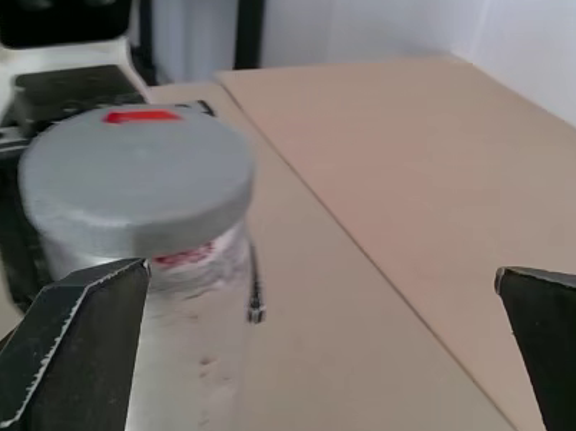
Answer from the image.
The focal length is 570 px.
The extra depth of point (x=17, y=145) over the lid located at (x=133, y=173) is 4.2 cm.
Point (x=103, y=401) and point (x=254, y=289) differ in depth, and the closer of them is point (x=103, y=401).
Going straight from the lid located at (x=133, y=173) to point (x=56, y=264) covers 2.8 cm.
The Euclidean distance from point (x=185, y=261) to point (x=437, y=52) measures 81.2 cm.
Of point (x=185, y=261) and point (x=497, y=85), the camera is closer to point (x=185, y=261).
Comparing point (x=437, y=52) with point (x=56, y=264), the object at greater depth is point (x=437, y=52).
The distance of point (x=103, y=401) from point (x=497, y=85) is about 83.7 cm.
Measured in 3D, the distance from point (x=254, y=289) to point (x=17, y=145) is 8.2 cm.
